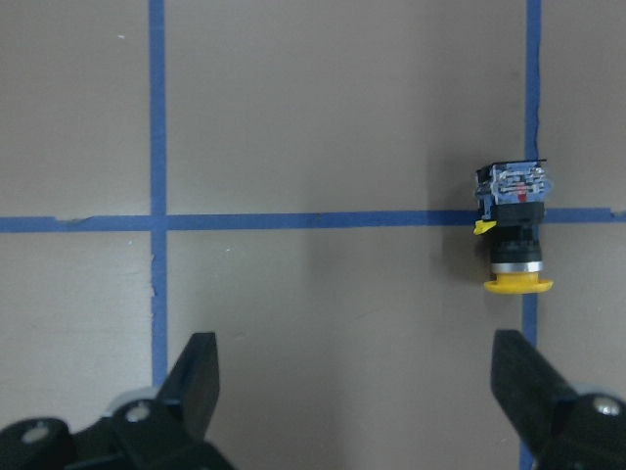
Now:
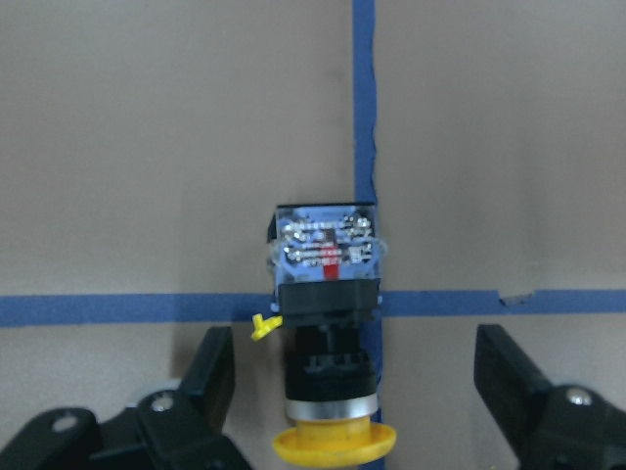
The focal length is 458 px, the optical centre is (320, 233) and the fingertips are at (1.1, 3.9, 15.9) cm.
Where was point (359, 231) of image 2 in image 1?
[537, 175]
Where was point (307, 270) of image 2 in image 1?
[510, 197]
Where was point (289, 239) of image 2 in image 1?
[500, 180]
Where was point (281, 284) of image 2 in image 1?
[497, 205]
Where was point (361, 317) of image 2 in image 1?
[536, 222]
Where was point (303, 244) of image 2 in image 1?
[508, 183]
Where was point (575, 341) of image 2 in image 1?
out of view
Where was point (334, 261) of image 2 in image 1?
[524, 192]
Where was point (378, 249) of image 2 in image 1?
[547, 185]
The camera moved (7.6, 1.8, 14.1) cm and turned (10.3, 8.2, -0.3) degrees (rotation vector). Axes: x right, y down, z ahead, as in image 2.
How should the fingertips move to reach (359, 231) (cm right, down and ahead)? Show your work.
In image 1: (537, 175)
Lens distortion: small
Without the rotation = (537, 175) rotated by (-10.3, -8.2, 0.3) degrees = (460, 260)
Disparity in x = 460 − 359 = 101 px
Pixels from centre = 460 − 320 = 140 px
Depth = (focal length × move right − pixels from centre × move ahead) ÷ disparity = (458 × 7.6 − 140 × 14.1) ÷ 101 = (3480.8 − 1974) ÷ 101 = 1506.8 ÷ 101 = 14.9 cm
Right of the camera = (x − centre x) × depth ÷ focal length = (359 − 320) × 14.9 ÷ 458 = 1.3 cm
Down from the camera = (y − centre y) × depth ÷ focal length = (231 − 233) × 14.9 ÷ 458 = -0.1 cm
Offset = (right, down, depth) − fingertips = (1.3, -0.1, 14.9) − (1.1, 3.9, 15.9) = (0.2, -4.0, -1.0) cm
If I closed now, would that point be between the fingertips? no
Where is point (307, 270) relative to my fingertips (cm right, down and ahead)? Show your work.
In image 1: (510, 197)
Lens distortion: small
Without the rotation = (510, 197) rotated by (-10.3, -8.2, 0.3) degrees = (437, 280)
Disparity in x = 437 − 307 = 130 px
Pixels from centre = 437 − 320 = 117 px
Depth = (focal length × move right − pixels from centre × move ahead) ÷ disparity = (458 × 7.6 − 117 × 14.1) ÷ 130 = (3480.8 − 1649.7) ÷ 130 = 1831.1 ÷ 130 = 14.1 cm
Right of the camera = (x − centre x) × depth ÷ focal length = (307 − 320) × 14.1 ÷ 458 = -0.4 cm
Down from the camera = (y − centre y) × depth ÷ focal length = (270 − 233) × 14.1 ÷ 458 = 1.1 cm
Offset = (right, down, depth) − fingertips = (-0.4, 1.1, 14.1) − (1.1, 3.9, 15.9) = (-1.5, -2.8, -1.8) cm
If I closed now, would that point be between the fingertips? no
